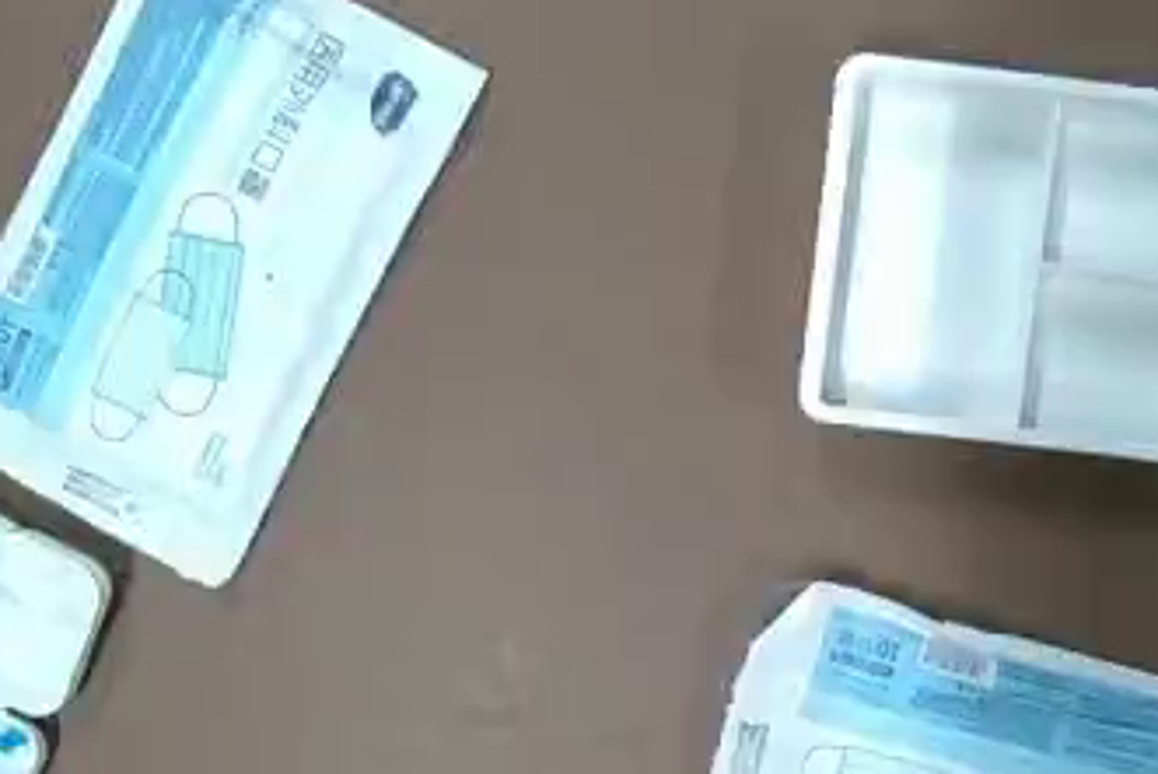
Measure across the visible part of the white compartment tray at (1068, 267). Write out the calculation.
True size ≈ 14.4 cm
Edges: (1092, 451), (1136, 89)
Apparent size = √((1136 - 1092)² + (451 - 89)²) = 365 px
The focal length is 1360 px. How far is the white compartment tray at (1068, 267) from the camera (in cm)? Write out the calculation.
Distance from the camera = focal length · true size / apparent size = 1360 · 14.4 / 365 = 53.7 cm
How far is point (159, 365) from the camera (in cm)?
56.6
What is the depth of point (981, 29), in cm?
55.9
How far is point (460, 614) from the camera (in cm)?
58.5
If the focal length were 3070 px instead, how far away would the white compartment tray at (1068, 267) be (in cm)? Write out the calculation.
Distance from the camera = focal length · true size / apparent size = 3070 · 14.4 / 365 = 121.1 cm
